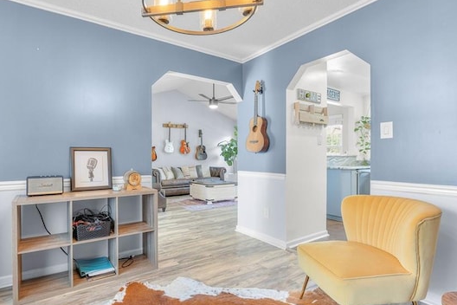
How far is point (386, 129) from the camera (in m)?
2.07
